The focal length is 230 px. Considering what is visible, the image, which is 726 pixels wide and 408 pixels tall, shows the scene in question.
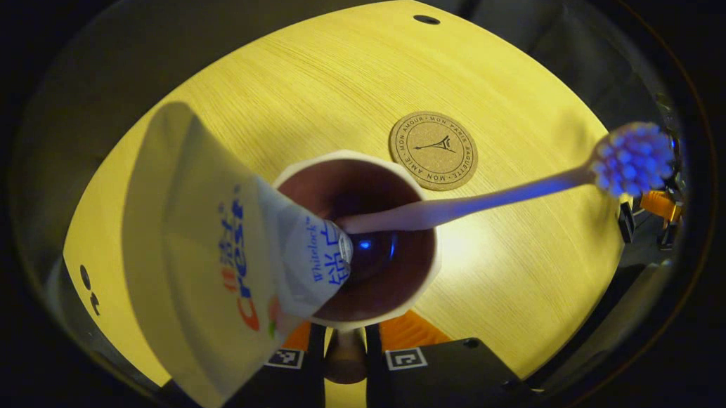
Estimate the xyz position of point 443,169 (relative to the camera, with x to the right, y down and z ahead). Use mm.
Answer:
(72, -34, 189)

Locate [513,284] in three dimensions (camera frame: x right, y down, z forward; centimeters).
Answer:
(14.5, 8.8, 16.7)

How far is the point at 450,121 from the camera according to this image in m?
0.203

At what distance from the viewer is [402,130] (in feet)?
0.644

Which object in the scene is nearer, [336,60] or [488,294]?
[488,294]

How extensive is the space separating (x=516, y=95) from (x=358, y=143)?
0.259 metres

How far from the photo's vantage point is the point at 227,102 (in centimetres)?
19.7

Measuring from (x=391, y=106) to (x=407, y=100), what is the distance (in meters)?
0.021

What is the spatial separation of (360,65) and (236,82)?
155 millimetres

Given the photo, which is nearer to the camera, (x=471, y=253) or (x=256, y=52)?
(x=471, y=253)

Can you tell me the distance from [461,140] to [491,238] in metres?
0.110

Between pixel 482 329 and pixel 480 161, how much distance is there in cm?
18.3

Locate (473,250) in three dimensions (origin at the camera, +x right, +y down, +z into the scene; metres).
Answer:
(0.096, 0.046, 0.175)

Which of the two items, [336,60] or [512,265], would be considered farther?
[336,60]

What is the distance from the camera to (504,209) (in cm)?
18.5

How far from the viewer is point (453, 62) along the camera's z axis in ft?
0.776

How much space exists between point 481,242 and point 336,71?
0.251 metres

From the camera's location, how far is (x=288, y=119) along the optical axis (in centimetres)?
19.7

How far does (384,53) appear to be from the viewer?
0.231m

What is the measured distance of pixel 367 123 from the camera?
0.199 metres

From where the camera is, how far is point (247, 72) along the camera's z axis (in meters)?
0.210
